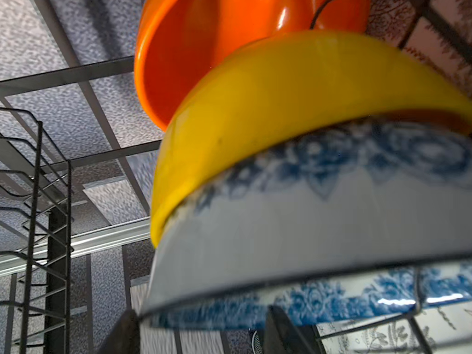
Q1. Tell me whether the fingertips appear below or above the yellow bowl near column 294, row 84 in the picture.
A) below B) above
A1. A

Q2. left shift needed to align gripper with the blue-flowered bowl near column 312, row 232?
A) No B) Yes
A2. A

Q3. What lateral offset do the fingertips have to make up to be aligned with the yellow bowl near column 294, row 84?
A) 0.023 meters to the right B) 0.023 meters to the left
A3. A

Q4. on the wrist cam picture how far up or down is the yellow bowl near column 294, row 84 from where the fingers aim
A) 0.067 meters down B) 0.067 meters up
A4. B

